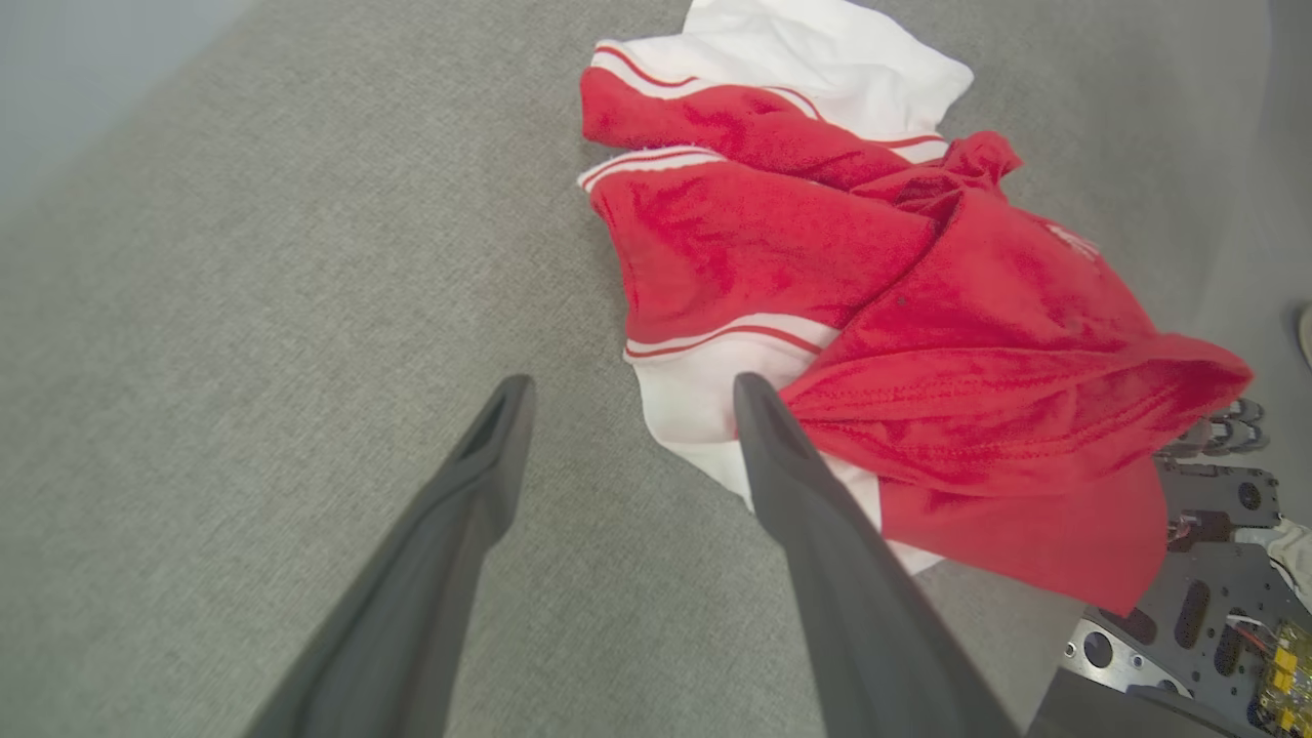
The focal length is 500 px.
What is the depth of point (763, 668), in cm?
17.6
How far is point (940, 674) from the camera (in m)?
0.051
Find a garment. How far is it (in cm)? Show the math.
Position in the image: (871, 309)
Opposite edges: (582, 113), (1157, 478)
Size in pixels = sqrt((1157 - 582)**2 + (478 - 113)**2) = 681 px
Physical size ~ 24.5 cm
Depth = focal length * physical size / size in pixels = 500 * 24.5 / 681 = 18.0 cm
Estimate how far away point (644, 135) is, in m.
0.177
